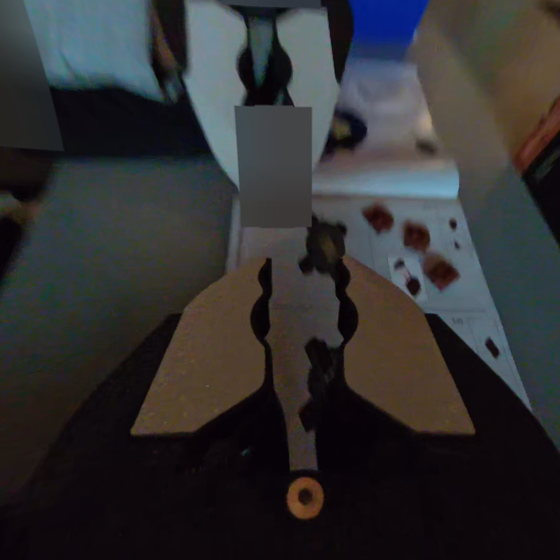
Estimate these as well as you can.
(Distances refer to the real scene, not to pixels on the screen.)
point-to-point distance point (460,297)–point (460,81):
27.5 centimetres
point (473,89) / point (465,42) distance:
10.5 centimetres
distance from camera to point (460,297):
19.6 centimetres
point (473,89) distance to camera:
32.0 centimetres
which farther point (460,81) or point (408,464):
point (460,81)
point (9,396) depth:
17.3 centimetres
